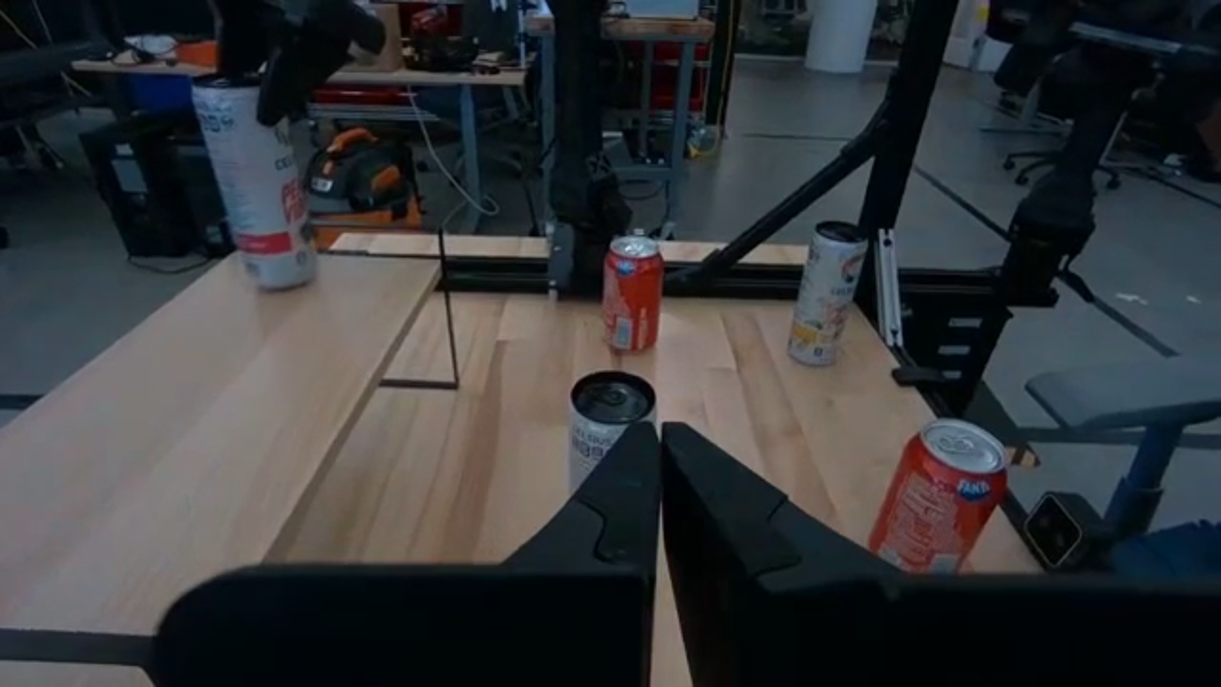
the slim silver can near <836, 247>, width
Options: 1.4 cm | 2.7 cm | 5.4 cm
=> 5.4 cm
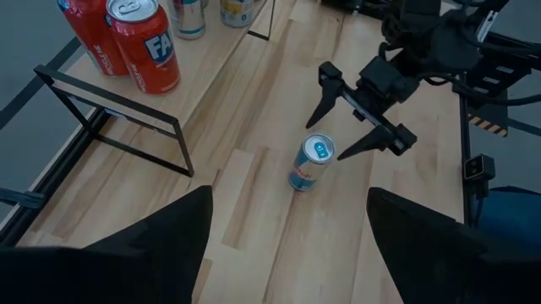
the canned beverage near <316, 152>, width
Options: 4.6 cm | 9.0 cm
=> 4.6 cm
